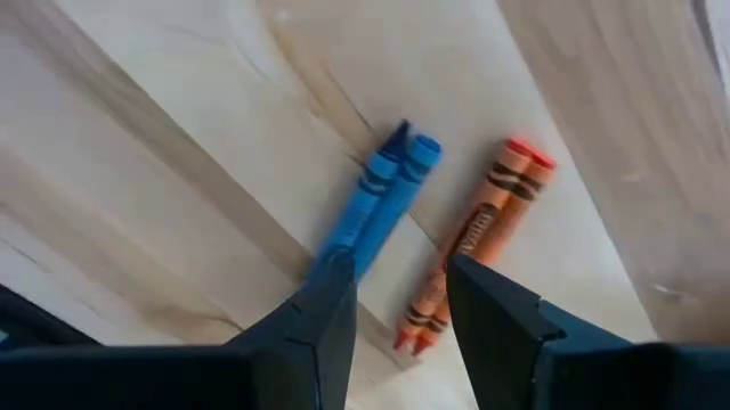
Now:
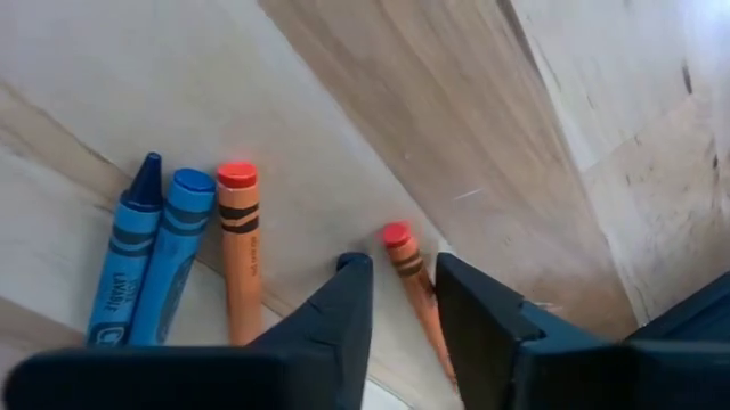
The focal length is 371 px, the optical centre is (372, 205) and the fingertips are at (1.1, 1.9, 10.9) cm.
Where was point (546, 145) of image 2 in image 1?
[714, 140]
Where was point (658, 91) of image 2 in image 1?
out of view
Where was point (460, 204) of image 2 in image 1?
[620, 185]
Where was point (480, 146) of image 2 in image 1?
[650, 135]
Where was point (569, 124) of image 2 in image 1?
out of view
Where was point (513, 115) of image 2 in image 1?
[686, 110]
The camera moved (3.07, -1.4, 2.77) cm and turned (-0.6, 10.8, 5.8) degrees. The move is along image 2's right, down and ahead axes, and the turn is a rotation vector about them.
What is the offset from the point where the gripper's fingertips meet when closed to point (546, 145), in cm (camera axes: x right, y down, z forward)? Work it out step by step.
In image 1: (714, 140)
Lens distortion: small
With the camera's turn undone = (714, 140) rotated by (0.6, -10.8, -5.8) degrees = (596, 118)
Parallax in x = 596 − 546 = 50 px
Pixels from centre = 596 − 372 = 224 px
Depth = (focal length × move right − pixels from centre × move ahead) / parallax = (371 × 3.07 − 224 × 2.77) / 50 = (1138.97 − 620.48) / 50 = 518.49 / 50 = 10.4 cm
Right of the camera = (x − centre x) × depth / focal length = (546 − 372) × 10.4 / 371 = 4.9 cm
Down from the camera = (y − centre y) × depth / focal length = (145 − 205) × 10.4 / 371 = -1.7 cm
Offset = (right, down, depth) − fingertips = (4.9, -1.7, 10.4) − (1.1, 1.9, 10.9) = (3.8, -3.6, -0.5) cm
If I closed now, would that point be between the fingertips? no
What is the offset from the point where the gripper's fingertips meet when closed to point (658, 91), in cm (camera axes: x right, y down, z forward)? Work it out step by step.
In image 1: out of view, so can't triangulate
Depth ≈ 9.9 cm
Right of the camera ≈ 7.8 cm
Down from the camera ≈ -3.1 cm
Offset = (right, down, depth) − fingertips = (7.8, -3.1, 9.9) − (1.1, 1.9, 10.9) = (6.7, -5.0, -1.0) cm
If I closed now, would that point be between the fingertips? no
